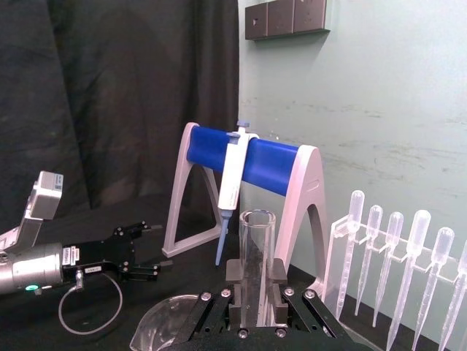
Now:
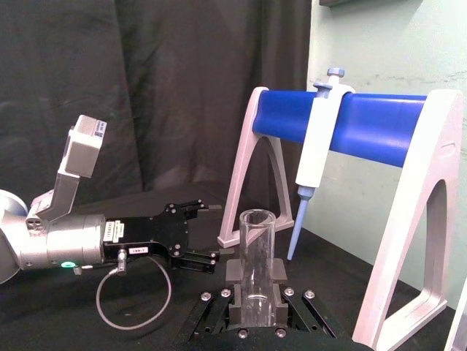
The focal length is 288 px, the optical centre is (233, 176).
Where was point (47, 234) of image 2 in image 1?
[13, 264]
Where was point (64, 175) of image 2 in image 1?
[30, 219]
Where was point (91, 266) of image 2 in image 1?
[50, 286]
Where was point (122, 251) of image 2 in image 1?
[79, 271]
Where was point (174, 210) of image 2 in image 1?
[121, 233]
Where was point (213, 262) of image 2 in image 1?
[155, 273]
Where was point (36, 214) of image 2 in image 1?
[3, 250]
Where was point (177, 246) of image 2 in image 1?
[126, 263]
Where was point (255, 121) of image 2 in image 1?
[188, 152]
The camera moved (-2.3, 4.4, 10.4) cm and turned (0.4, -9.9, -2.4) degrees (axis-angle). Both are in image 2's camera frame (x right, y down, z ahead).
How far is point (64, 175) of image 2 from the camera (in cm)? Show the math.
Match in image 1: (30, 219)
Lens distortion: small
Corrected for the turn = (30, 219) rotated by (-0.4, 9.9, 2.4) degrees = (95, 210)
Parallax in y = 210 - 175 = 35 px
Pixels from centre = 210 - 176 = 34 px
Depth = (focal length * move down - pixels from centre * move ahead) / parallax = (288 * 4.4 - 34 * 10.4) / 35 = (1267.2 - 353.6) / 35 = 913.6 / 35 = 26.1 cm
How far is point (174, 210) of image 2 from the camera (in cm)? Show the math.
Match in image 1: (121, 233)
Lens distortion: small
Corrected for the turn = (121, 233) rotated by (-0.4, 9.9, 2.4) degrees = (173, 229)
Parallax in y = 229 - 210 = 19 px
Pixels from centre = 229 - 176 = 53 px
Depth = (focal length * move down - pixels from centre * move ahead) / parallax = (288 * 4.4 - 53 * 10.4) / 19 = (1267.2 - 551.2) / 19 = 716 / 19 = 37.7 cm
